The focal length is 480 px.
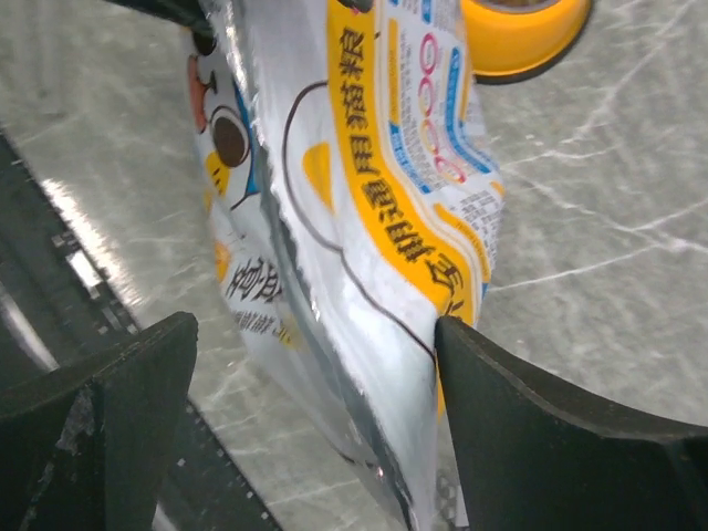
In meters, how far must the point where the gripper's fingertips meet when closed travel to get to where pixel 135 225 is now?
0.27

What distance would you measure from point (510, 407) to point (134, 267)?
1.123ft

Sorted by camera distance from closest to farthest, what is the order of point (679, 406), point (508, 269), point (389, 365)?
point (389, 365), point (508, 269), point (679, 406)

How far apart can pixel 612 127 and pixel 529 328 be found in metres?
0.20

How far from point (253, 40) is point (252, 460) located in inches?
13.35

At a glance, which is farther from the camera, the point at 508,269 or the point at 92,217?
the point at 508,269

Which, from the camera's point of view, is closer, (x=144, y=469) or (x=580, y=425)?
(x=580, y=425)

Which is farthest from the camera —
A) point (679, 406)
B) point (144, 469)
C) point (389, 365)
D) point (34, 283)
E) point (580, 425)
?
point (679, 406)

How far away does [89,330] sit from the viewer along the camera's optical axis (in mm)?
355

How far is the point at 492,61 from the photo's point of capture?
41.2 cm

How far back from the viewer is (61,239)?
0.35 metres

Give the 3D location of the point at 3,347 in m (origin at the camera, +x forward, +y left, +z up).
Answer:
(0.340, 0.259, -0.061)

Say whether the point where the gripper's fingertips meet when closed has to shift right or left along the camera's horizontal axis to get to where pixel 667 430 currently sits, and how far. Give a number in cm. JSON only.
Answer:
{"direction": "right", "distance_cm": 5.4}

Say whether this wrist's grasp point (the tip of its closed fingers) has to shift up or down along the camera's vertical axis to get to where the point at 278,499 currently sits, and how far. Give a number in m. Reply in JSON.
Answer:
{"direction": "down", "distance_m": 0.170}

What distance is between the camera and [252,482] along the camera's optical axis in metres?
0.38

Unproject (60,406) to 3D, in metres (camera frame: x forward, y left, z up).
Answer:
(0.075, 0.047, -0.023)

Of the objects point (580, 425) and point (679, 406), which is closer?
point (580, 425)

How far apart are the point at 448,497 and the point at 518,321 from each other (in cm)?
16.0

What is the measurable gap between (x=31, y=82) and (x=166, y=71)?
100 millimetres

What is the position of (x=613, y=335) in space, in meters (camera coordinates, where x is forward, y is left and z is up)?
(0.443, -0.234, -0.063)

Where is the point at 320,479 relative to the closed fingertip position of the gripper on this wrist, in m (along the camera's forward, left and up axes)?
(0.240, 0.015, -0.156)

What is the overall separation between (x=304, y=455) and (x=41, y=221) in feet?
0.90

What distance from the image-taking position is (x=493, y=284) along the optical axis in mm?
421

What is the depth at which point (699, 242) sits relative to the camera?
46.3cm

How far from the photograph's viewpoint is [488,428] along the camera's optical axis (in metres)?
0.10

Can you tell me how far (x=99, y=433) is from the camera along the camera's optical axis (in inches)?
3.34

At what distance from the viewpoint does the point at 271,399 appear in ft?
1.26
